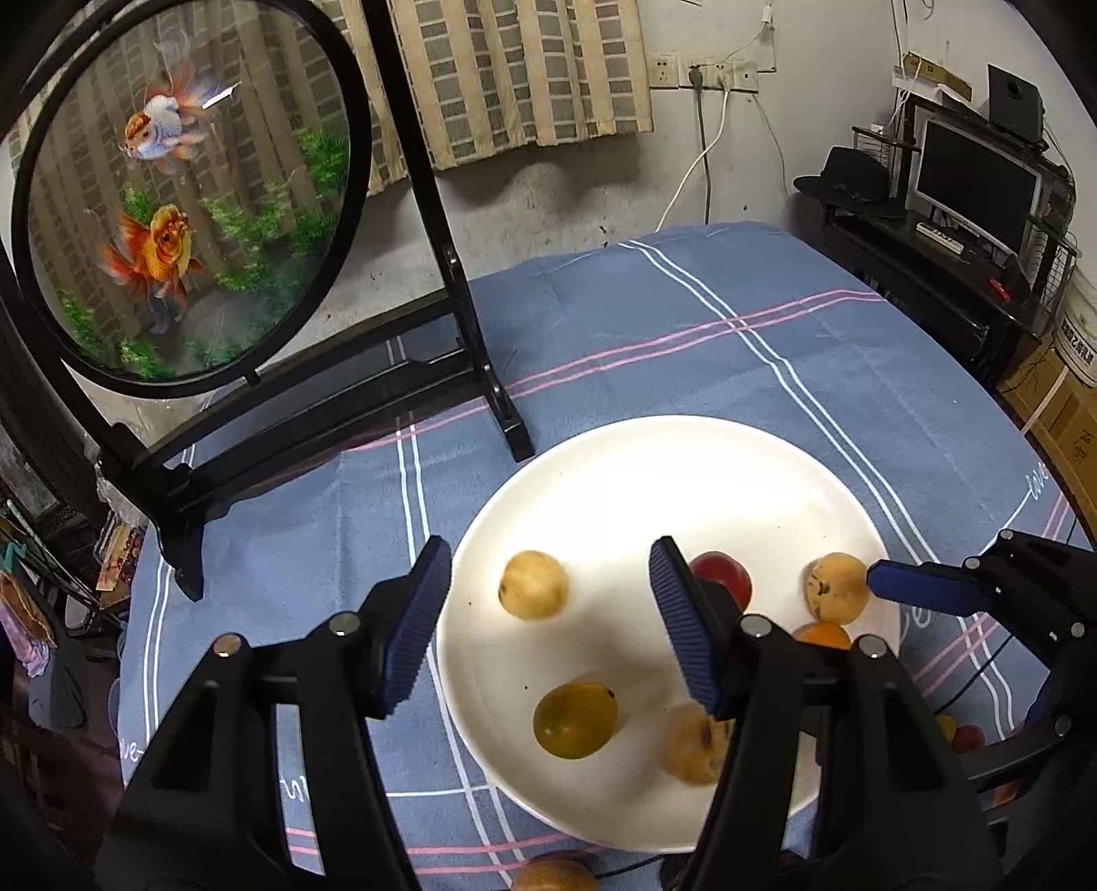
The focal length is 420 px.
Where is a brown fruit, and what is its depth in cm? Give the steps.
Pixel: (535, 580)
Edge pixels: (502, 575), (566, 598)
Size in pixels = √((566 − 502)² + (598 − 575)²) = 68 px
Real size ≈ 3.6 cm
Depth = focal length × real size ÷ size in pixels = 420 × 3.6 ÷ 68 = 22.2 cm
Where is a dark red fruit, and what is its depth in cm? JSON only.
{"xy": [718, 567], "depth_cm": 19.3}
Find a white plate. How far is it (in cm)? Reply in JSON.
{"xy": [714, 484], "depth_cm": 25.5}
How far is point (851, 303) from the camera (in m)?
0.349
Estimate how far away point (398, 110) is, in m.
0.181
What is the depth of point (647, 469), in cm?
26.7
